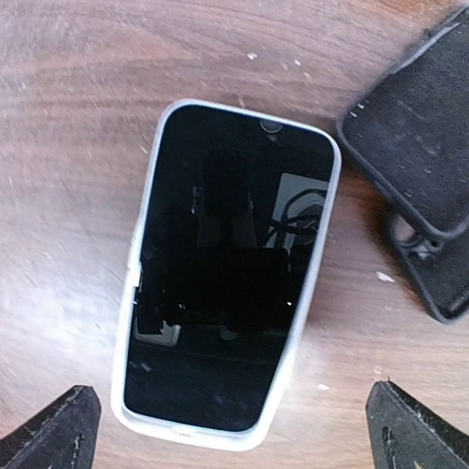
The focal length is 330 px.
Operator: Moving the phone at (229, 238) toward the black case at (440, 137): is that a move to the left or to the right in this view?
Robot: right
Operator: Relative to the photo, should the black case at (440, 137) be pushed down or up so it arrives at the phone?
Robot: down
